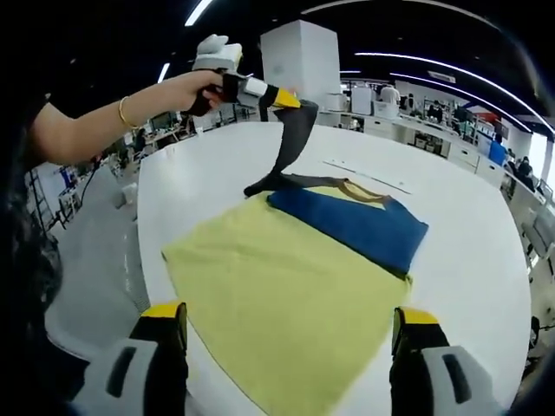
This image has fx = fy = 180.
What's the additional depth of pixel (339, 173) compared with the yellow template at (277, 321)? [m] Answer: ~0.297m.
What's the additional depth of pixel (176, 212) compared with the blue garment at (350, 226)? [m] Answer: ~0.117m.
What's the additional depth of pixel (336, 199) compared with pixel (338, 373)? [m] Answer: ~0.224m.
